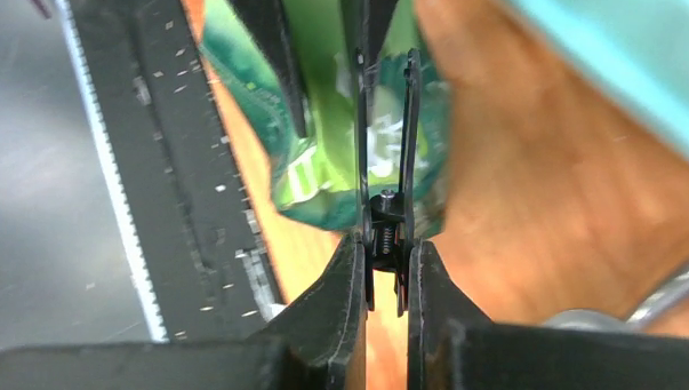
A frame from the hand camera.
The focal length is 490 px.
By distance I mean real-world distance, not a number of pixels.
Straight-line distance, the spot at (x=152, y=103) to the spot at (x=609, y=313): 43.7 centimeters.
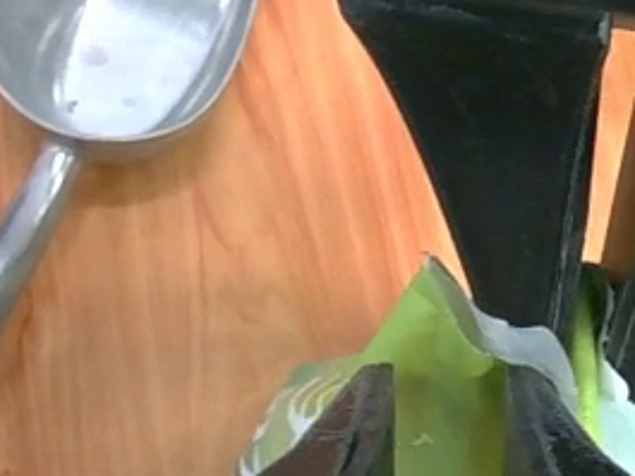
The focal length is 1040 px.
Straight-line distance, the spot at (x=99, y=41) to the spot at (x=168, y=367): 11.8 centimeters.
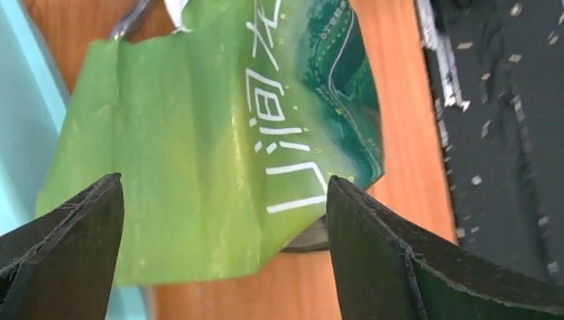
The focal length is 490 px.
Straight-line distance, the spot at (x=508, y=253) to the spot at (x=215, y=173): 28.2 centimeters.
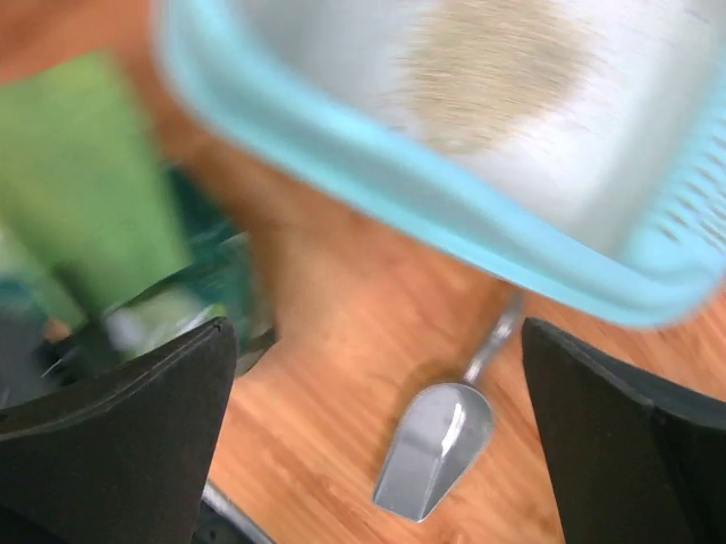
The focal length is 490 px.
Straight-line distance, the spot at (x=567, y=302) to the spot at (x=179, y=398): 32.3 centimeters.
